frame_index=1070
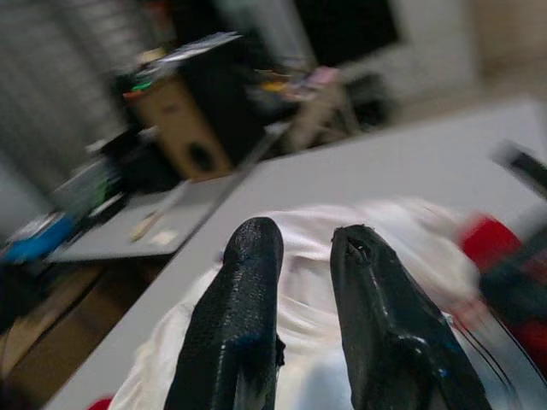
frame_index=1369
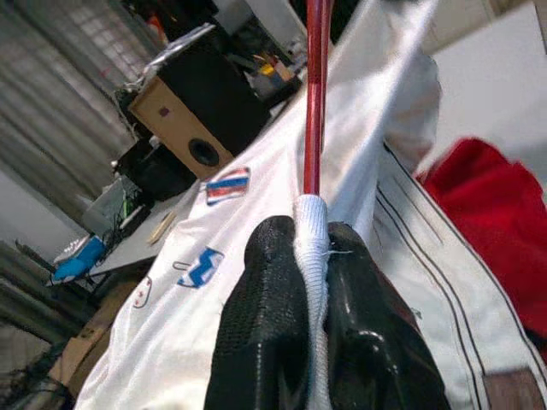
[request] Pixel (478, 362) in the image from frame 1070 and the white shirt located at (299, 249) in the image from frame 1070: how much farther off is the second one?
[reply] Approx. 7.7 centimeters.
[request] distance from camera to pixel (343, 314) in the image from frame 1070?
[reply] Approx. 8.7 centimeters.
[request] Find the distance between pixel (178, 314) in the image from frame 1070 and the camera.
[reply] Approx. 36.6 centimeters.
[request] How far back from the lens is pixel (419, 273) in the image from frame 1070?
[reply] Approx. 26.8 centimeters.
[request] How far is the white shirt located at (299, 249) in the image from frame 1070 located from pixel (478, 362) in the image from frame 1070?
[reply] Approx. 16.2 centimeters.
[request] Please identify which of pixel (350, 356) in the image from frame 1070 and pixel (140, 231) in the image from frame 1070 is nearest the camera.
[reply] Pixel (350, 356) in the image from frame 1070.
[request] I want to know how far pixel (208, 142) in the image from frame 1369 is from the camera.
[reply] Approx. 107.4 centimeters.
